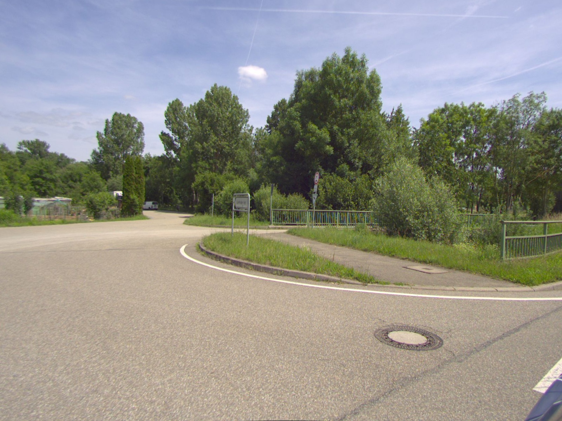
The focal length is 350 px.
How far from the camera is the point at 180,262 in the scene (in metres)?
8.36

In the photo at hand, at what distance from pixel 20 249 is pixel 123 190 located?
30961 millimetres

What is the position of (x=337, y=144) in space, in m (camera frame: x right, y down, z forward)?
(4.54, -5.08, 27.76)

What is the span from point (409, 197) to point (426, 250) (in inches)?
214

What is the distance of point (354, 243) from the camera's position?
461 inches

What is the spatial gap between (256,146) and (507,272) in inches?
1762

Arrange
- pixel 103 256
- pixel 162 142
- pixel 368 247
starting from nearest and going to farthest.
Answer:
pixel 103 256
pixel 368 247
pixel 162 142

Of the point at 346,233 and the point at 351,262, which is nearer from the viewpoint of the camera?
the point at 351,262

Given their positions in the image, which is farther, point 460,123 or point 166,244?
point 460,123

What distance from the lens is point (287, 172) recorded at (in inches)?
1350

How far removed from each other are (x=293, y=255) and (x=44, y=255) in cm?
647

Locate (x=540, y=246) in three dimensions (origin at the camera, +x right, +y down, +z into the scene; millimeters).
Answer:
(6828, 897, 9041)

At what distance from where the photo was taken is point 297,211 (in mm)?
23429

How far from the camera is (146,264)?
8204 mm

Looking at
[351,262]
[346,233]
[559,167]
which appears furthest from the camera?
[559,167]

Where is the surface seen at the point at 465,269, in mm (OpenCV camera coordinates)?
(4154, 1282, 7787)

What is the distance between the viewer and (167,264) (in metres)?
8.10

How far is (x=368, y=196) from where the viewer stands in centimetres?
2531

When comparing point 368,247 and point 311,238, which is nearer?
point 368,247

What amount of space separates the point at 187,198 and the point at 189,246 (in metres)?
70.1

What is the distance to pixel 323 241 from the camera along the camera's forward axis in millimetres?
13056

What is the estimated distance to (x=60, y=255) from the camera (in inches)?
360

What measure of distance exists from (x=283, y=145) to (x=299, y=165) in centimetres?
337
